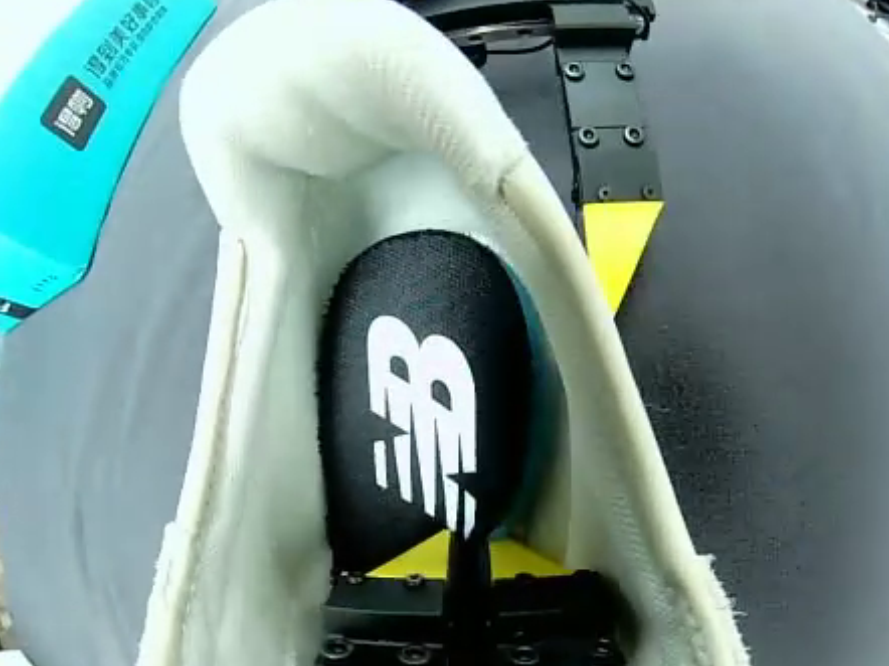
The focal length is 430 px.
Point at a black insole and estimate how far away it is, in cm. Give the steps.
Pixel: (423, 349)
Endpoints: (318, 401), (529, 401)
Apparent size = 529 - 318 = 211 px
Physical size ≈ 5.4 cm
Depth = focal length × physical size / apparent size = 430 × 5.4 / 211 = 11.0 cm
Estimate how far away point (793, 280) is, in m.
0.128
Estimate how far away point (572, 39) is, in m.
0.085
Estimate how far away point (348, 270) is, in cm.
10.2
